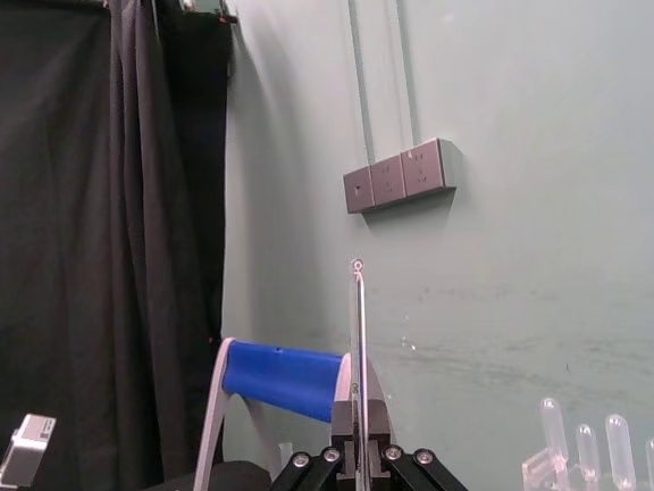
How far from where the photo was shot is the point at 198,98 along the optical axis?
1353 millimetres

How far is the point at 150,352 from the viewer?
104.3cm

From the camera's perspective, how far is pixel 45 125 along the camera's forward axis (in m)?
1.18

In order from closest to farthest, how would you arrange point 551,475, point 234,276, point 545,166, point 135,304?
point 551,475
point 545,166
point 135,304
point 234,276

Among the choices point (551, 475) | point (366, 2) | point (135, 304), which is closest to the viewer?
point (551, 475)

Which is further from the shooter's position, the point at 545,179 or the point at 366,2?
the point at 366,2

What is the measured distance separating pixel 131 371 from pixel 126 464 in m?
0.21

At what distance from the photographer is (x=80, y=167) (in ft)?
3.94

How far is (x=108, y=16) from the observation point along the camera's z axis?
4.193 ft

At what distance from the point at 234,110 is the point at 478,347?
1077mm

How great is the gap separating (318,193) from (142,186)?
424mm

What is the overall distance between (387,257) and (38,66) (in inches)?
41.47

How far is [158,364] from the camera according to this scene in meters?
0.98

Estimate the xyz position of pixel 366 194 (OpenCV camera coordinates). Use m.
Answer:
(0.081, -0.104, 0.924)

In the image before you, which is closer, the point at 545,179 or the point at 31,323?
the point at 545,179

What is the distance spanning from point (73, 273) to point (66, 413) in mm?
354

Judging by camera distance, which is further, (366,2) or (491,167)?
(366,2)

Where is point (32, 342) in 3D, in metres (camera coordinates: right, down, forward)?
(-0.737, 0.243, 1.111)

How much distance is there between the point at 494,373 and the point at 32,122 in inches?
49.24

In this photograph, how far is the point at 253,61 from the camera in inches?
52.75

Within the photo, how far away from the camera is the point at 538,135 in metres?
0.68

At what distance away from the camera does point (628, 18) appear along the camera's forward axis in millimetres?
581

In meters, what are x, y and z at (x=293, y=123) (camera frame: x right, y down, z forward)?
(-0.089, -0.323, 1.190)
